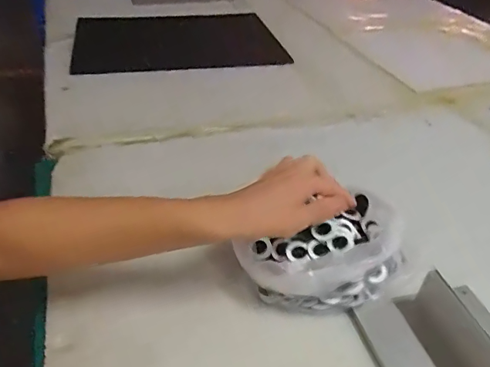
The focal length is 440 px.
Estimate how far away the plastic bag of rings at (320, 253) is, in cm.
47.4
